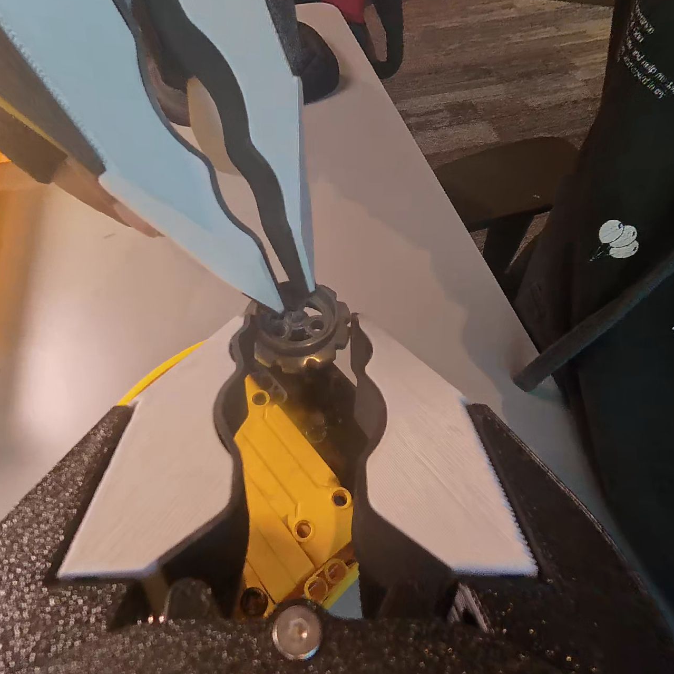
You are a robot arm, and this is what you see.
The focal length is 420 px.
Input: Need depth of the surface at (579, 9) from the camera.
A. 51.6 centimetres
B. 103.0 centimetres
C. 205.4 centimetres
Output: C. 205.4 centimetres
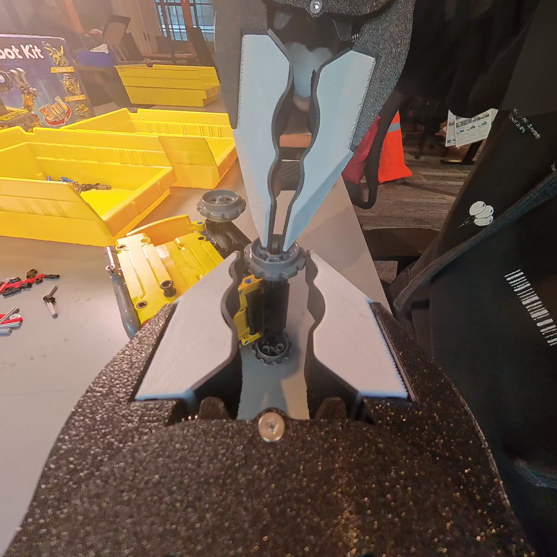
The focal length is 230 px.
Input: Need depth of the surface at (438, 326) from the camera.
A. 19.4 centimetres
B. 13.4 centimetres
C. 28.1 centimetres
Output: A. 19.4 centimetres
